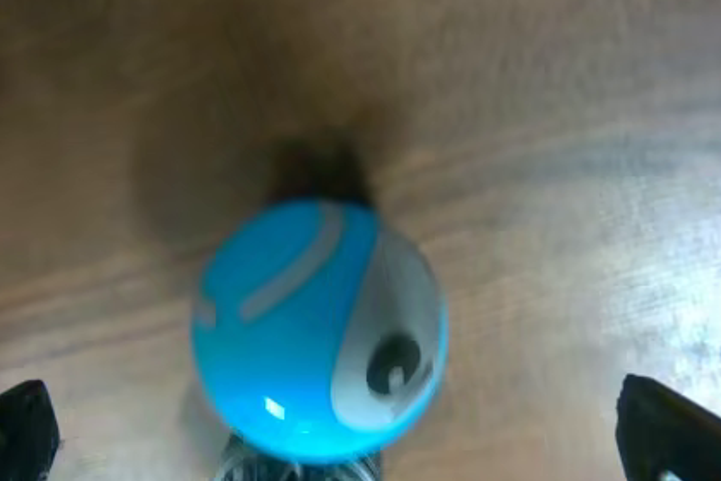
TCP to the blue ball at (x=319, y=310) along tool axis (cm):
2
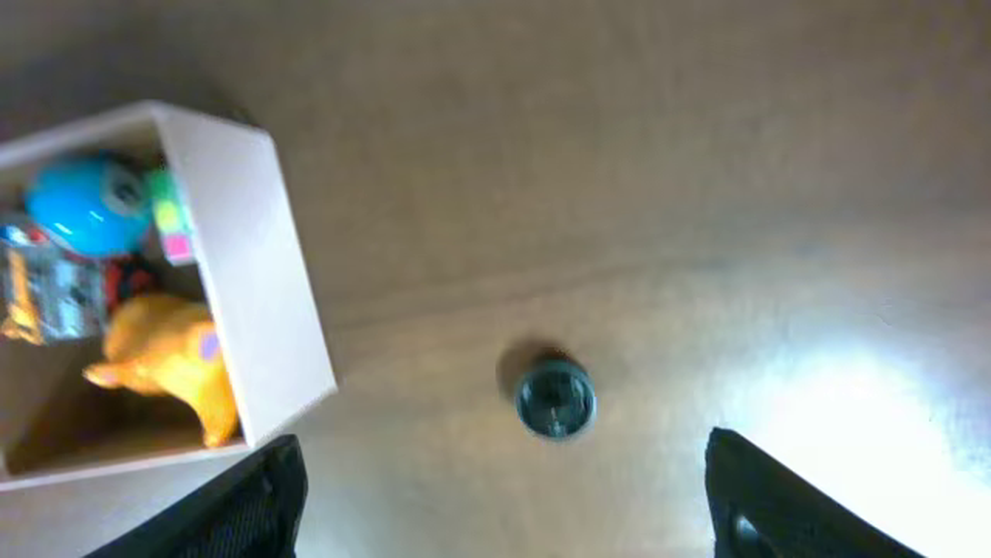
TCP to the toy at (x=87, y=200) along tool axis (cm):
20
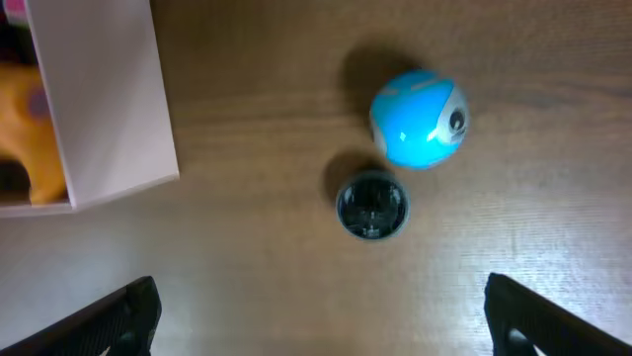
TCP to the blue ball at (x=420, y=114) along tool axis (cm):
11
